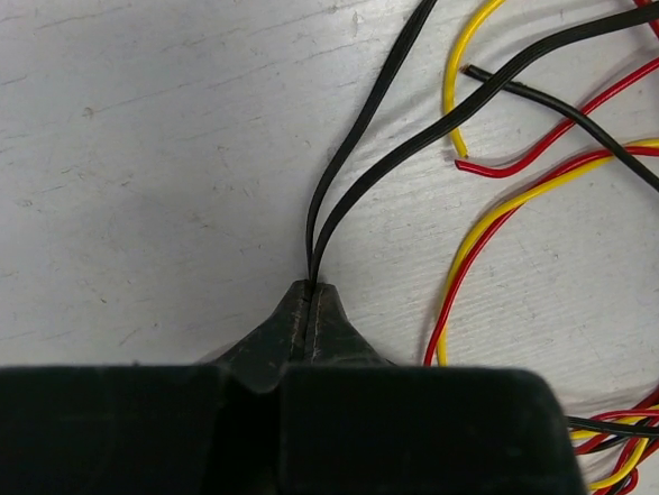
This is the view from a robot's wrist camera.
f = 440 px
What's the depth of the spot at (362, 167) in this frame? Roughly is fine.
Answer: 0.14 m.
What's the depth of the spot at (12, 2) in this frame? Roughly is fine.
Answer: 0.11 m.
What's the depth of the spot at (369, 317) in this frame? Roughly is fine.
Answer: 0.16 m.
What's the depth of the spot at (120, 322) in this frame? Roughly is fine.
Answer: 0.15 m.
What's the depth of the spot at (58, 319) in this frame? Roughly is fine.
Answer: 0.15 m.
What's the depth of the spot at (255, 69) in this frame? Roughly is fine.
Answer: 0.12 m.
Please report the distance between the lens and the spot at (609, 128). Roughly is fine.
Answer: 0.14 m.
